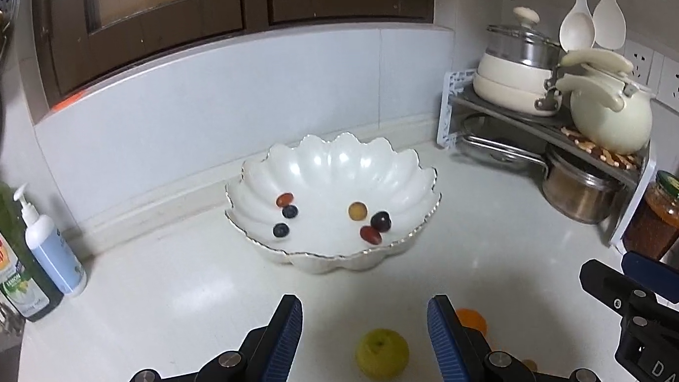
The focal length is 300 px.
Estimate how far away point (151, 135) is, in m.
0.352
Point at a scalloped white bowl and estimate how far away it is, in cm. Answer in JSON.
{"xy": [328, 175], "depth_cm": 49.6}
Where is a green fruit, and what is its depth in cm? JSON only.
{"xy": [382, 351], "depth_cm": 23.9}
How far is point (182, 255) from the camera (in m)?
0.377
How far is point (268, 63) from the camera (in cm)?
39.2
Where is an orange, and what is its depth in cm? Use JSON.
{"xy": [470, 317], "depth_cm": 27.0}
